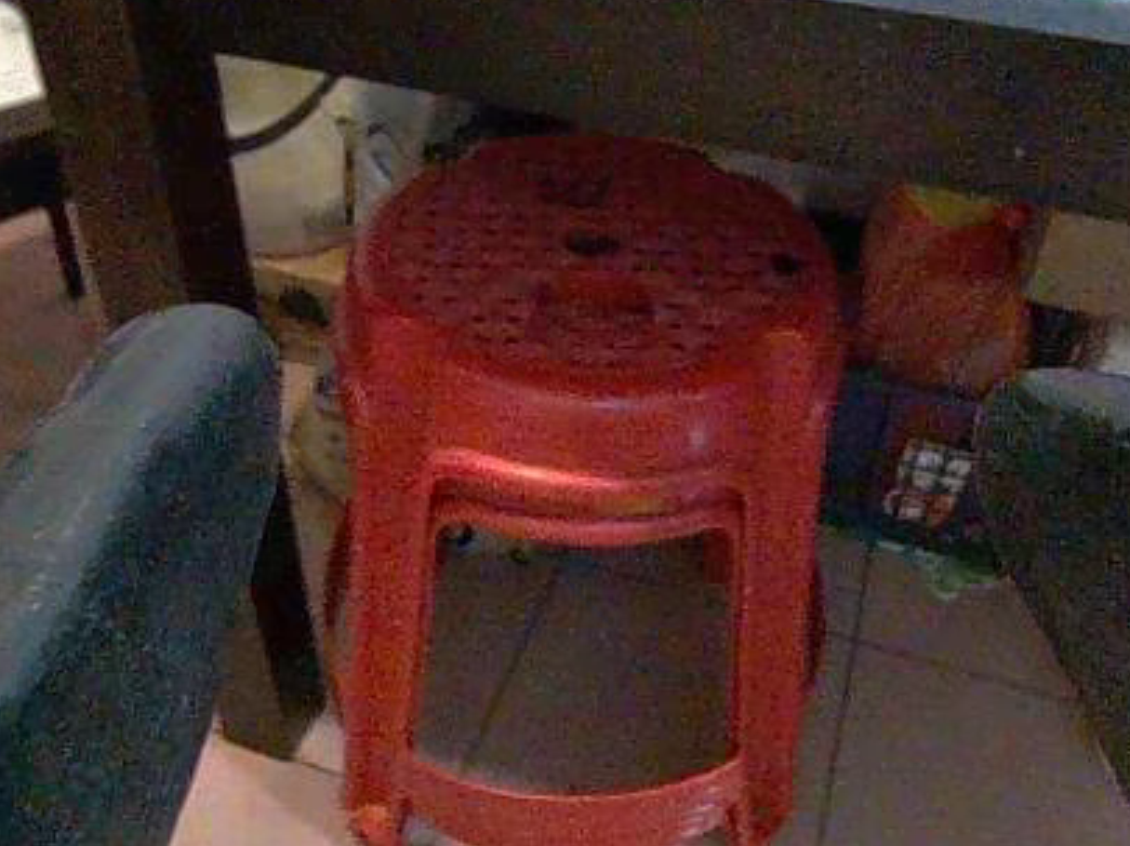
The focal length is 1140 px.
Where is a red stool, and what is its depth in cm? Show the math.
Pixel: (590, 344)
Opposite edges: (357, 494), (814, 511)
Size in the image = √((814 - 357)² + (511 - 494)²) = 457 px
Real size ≈ 26.5 cm
Depth = focal length × real size / size in the image = 1140 × 26.5 / 457 = 66.1 cm
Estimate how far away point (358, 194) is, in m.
1.101
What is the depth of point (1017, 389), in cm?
10.1
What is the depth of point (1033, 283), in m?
0.916
